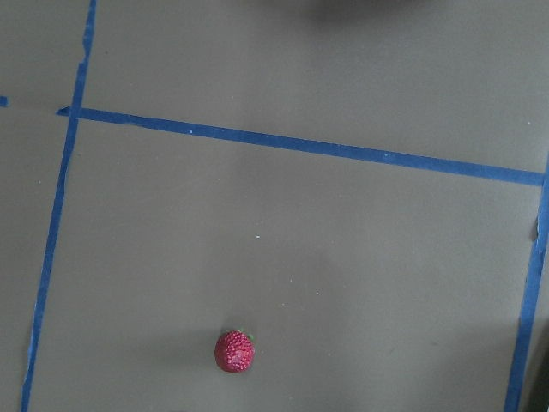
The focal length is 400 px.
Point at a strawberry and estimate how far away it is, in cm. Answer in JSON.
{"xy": [235, 351], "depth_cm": 30.5}
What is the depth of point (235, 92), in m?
0.338
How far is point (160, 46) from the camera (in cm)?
35.0
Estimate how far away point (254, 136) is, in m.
0.334
